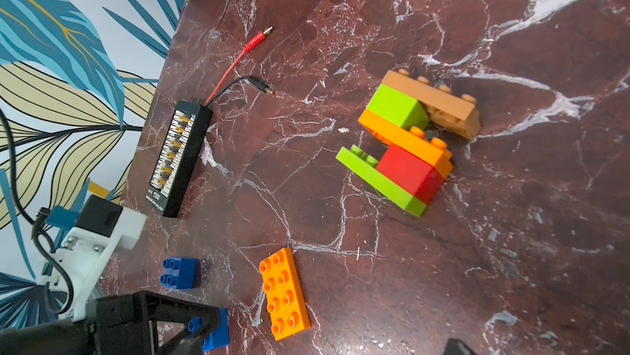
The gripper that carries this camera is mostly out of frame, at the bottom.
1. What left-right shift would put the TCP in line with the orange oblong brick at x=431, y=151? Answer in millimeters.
64 millimeters to the right
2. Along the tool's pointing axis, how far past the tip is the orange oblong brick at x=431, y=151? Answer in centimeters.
9.7 centimeters
